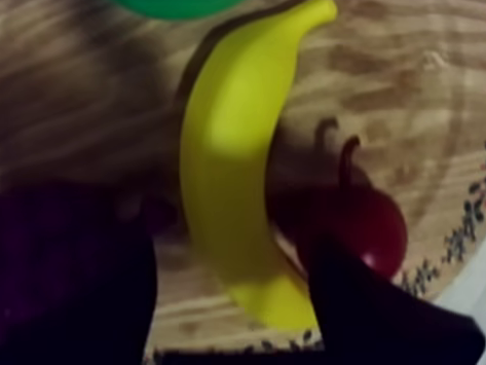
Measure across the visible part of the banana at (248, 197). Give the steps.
Physical span ≈ 12.6 cm
Edge pixels: (242, 306), (261, 10)
Span in the image = √((261 − 242)² + (306 − 10)²) = 297 px
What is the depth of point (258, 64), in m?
0.136
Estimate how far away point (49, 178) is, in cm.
17.2
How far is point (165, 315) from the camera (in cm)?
20.4
